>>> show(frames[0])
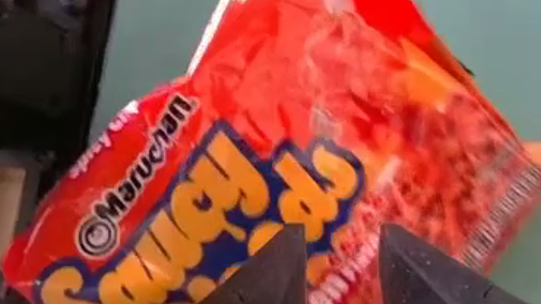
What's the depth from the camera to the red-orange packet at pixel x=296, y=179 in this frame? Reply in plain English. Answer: Relative to the camera, the red-orange packet at pixel x=296, y=179 sits at a depth of 11.6 cm.
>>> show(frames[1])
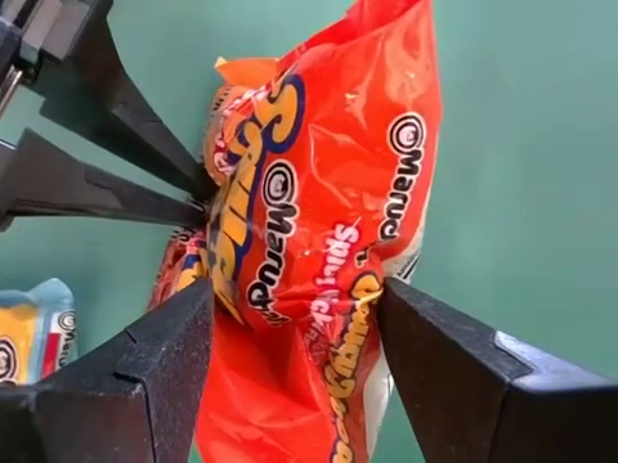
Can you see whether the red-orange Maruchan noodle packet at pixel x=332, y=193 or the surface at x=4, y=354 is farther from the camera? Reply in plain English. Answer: Comparing the red-orange Maruchan noodle packet at pixel x=332, y=193 with the surface at x=4, y=354, the object at greater depth is the surface at x=4, y=354.
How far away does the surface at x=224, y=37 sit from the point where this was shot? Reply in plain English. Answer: In camera coordinates, the surface at x=224, y=37 has a depth of 17.9 cm.
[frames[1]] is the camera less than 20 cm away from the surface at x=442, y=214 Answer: yes
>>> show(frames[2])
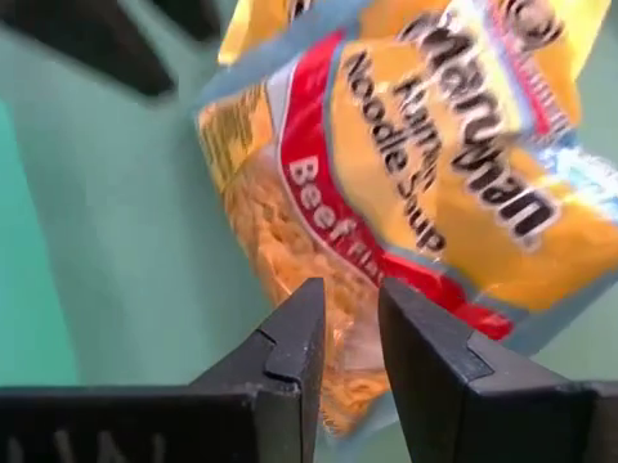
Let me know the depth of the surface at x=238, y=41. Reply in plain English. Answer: The depth of the surface at x=238, y=41 is 16.7 cm.
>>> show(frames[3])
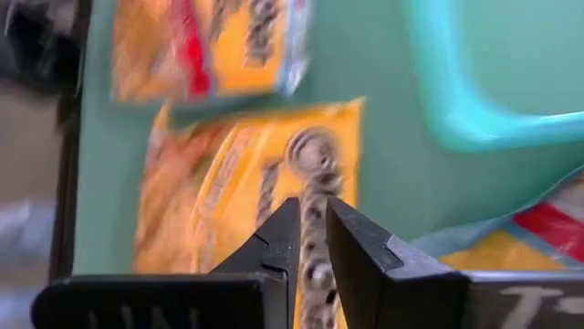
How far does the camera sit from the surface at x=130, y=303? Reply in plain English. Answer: Relative to the camera, the surface at x=130, y=303 sits at a depth of 3.5 cm.
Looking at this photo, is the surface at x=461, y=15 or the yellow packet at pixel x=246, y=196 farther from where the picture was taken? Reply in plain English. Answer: Ranking the surface at x=461, y=15 and the yellow packet at pixel x=246, y=196 by depth, the farther comes out as the surface at x=461, y=15.
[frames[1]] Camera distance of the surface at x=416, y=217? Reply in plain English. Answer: The surface at x=416, y=217 appears at a camera distance of 10.1 cm.
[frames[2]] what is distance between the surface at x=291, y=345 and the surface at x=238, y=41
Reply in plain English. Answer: The distance of the surface at x=291, y=345 from the surface at x=238, y=41 is about 13.8 cm.
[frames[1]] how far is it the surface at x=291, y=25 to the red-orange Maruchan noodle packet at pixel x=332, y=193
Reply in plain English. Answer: The surface at x=291, y=25 and the red-orange Maruchan noodle packet at pixel x=332, y=193 are 10.1 cm apart.
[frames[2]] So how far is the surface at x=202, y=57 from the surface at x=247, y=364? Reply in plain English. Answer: The direct distance between the surface at x=202, y=57 and the surface at x=247, y=364 works out to 17.2 cm.
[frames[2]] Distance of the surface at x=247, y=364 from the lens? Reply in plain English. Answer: The surface at x=247, y=364 has a depth from the camera of 6.4 cm.
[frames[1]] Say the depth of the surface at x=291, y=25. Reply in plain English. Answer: The surface at x=291, y=25 lies at roughly 16.7 cm from the camera.
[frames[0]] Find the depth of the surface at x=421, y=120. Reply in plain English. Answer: The surface at x=421, y=120 lies at roughly 12.2 cm from the camera.
